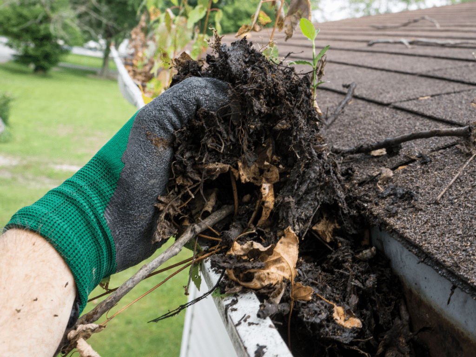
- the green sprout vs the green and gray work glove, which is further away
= green sprout
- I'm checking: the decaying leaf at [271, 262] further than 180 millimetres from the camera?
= yes
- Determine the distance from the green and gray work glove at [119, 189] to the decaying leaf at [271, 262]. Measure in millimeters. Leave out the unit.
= 124
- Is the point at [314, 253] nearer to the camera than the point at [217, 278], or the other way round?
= point at [217, 278]
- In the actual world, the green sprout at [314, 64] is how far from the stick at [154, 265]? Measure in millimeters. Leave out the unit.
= 215
